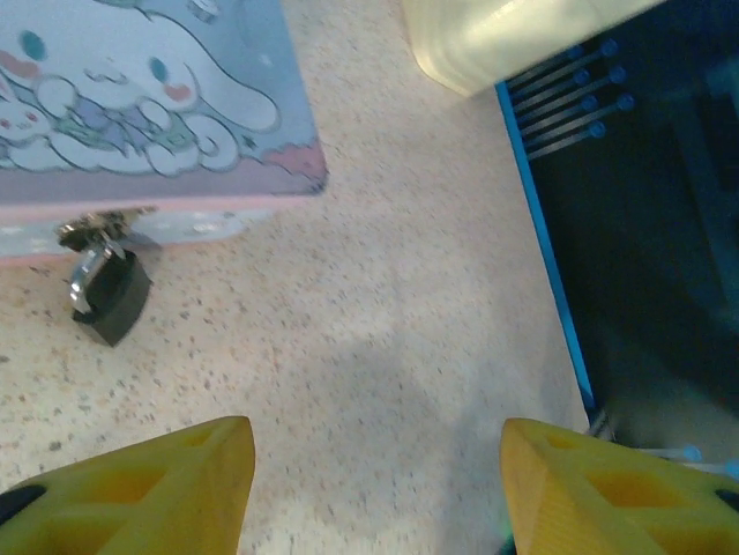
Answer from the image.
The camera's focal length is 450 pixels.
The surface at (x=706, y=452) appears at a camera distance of 54.4 cm.
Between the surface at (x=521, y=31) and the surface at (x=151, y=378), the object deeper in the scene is the surface at (x=521, y=31).
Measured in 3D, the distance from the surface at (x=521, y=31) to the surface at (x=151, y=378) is 40.9 cm.
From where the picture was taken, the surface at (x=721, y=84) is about 49.9 cm away.
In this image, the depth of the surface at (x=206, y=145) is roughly 15.3 cm.
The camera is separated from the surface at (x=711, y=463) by 54.1 cm.
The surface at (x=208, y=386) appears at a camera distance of 21.1 cm.
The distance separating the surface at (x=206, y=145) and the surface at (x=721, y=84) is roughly 59.3 cm.
